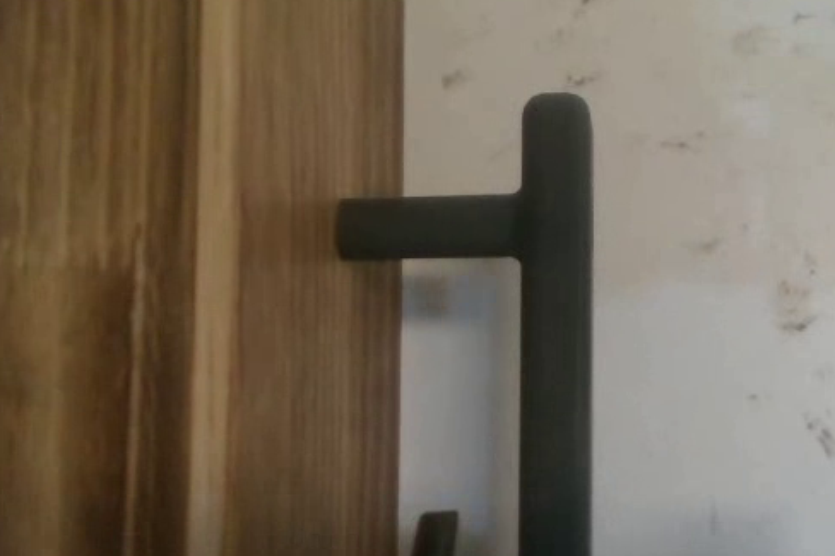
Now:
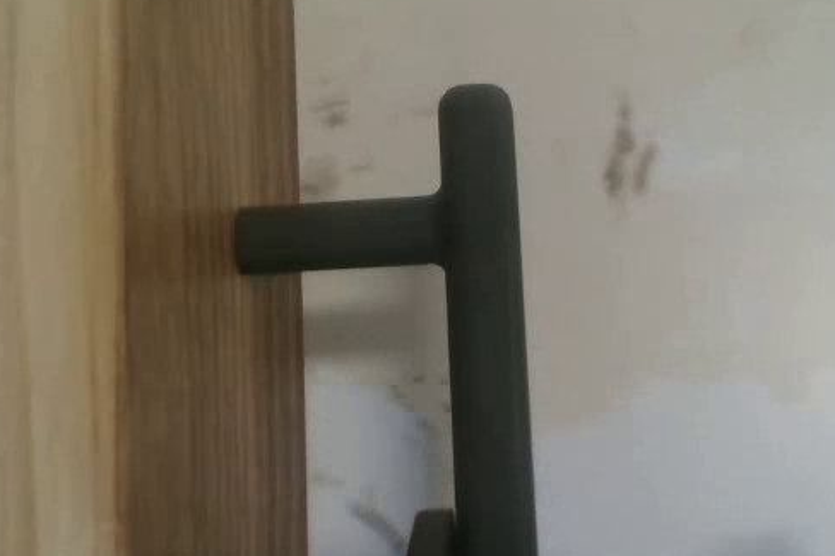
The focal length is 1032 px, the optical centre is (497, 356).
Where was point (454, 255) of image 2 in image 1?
moved
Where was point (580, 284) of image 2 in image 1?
out of view
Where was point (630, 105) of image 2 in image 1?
out of view
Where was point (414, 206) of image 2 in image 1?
moved
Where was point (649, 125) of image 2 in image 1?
out of view
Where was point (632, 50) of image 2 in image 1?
out of view
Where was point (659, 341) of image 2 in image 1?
out of view
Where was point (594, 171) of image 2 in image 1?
out of view
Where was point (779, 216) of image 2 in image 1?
out of view
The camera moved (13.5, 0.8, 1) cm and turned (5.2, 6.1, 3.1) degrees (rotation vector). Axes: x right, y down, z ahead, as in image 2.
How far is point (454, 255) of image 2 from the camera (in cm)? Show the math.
In image 1: it moved, so can't triangulate
Estimated depth ≈ 18.4 cm
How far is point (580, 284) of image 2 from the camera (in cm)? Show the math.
In image 1: out of view, so can't triangulate
Estimated depth ≈ 26.4 cm
